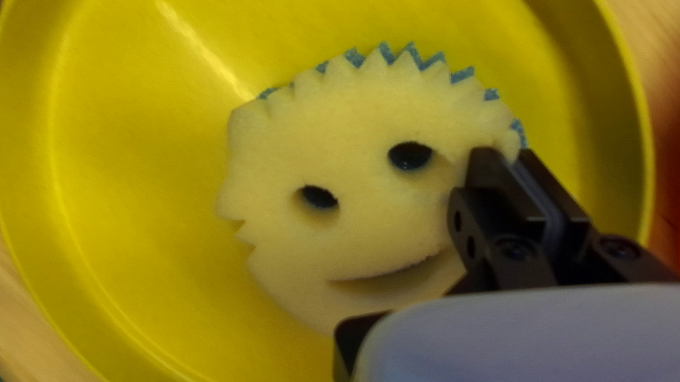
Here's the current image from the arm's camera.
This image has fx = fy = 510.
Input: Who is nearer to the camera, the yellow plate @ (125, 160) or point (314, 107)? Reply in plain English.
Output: It's point (314, 107).
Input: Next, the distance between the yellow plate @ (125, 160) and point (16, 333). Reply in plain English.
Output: About 129 millimeters apart.
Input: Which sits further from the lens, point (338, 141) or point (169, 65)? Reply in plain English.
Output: Point (169, 65) is the farther one.
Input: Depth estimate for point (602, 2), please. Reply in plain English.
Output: 158 millimeters.
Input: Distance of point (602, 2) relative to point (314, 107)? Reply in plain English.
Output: Roughly 90 millimeters.
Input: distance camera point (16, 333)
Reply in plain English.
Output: Around 261 millimeters.
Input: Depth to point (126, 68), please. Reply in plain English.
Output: It's about 202 millimeters away.
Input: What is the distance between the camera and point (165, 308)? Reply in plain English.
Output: Its depth is about 238 millimeters.
